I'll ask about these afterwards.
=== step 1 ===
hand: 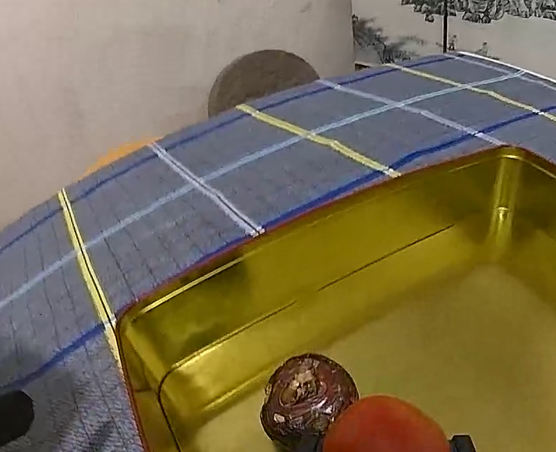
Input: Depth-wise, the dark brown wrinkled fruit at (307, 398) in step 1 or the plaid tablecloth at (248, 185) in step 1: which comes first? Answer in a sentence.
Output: Out of the dark brown wrinkled fruit at (307, 398) in step 1 and the plaid tablecloth at (248, 185) in step 1, closest to the camera is the dark brown wrinkled fruit.
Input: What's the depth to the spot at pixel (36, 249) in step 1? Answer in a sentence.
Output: From where the picture was taken, the spot at pixel (36, 249) in step 1 is about 34.5 centimeters away.
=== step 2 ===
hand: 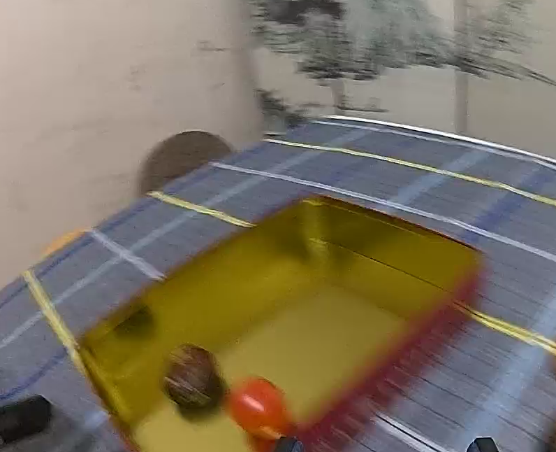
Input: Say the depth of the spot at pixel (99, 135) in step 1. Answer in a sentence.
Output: The scene depth at the spot at pixel (99, 135) in step 1 is 147.5 centimeters.
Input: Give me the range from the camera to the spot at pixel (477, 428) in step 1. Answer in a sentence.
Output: The camera is separated from the spot at pixel (477, 428) in step 1 by 14.2 centimeters.
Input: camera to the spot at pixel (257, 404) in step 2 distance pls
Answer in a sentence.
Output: Looking through the camera, the spot at pixel (257, 404) in step 2 is about 21.6 centimeters away.
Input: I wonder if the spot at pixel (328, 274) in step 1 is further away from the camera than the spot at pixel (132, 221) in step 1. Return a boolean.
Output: False
